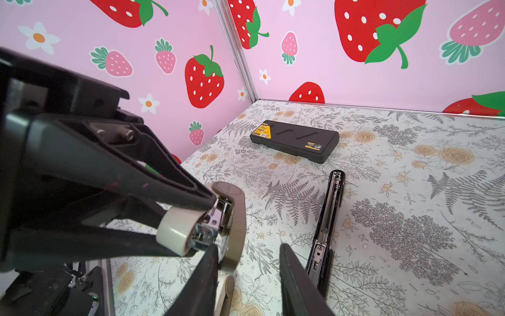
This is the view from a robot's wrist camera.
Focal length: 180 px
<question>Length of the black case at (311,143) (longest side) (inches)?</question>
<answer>The longest measurement of the black case at (311,143) is around 9.7 inches.</answer>
